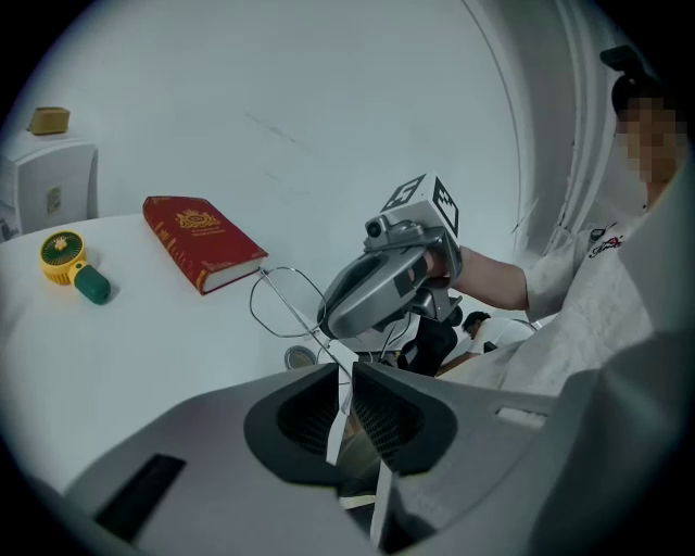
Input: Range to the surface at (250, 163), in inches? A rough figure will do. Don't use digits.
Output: Fifteen inches.
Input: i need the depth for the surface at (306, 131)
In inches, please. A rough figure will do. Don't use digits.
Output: Fifteen inches.
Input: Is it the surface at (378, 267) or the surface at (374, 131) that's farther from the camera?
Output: The surface at (374, 131).
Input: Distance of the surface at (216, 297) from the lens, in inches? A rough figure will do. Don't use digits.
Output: Ten inches.
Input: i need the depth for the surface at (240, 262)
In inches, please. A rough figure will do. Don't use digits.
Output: Eleven inches.
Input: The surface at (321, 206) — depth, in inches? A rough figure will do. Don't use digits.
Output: Twenty-one inches.
